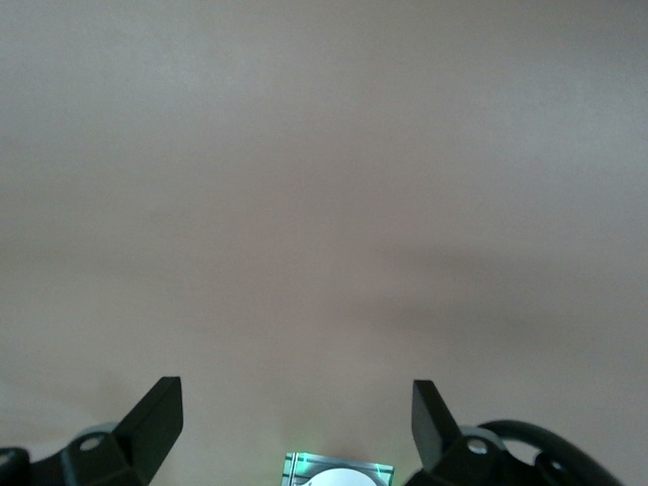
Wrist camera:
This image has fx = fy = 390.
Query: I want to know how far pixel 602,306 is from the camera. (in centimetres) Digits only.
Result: 61.5
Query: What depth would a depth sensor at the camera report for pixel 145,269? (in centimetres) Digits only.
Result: 60.5
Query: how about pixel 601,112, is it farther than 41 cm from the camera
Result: Yes.
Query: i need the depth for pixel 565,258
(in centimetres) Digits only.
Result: 59.5
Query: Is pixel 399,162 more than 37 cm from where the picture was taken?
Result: Yes.
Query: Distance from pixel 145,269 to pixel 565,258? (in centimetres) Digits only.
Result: 64.7
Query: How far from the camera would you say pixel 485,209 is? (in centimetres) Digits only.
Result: 57.6
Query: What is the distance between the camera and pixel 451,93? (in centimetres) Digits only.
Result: 53.5
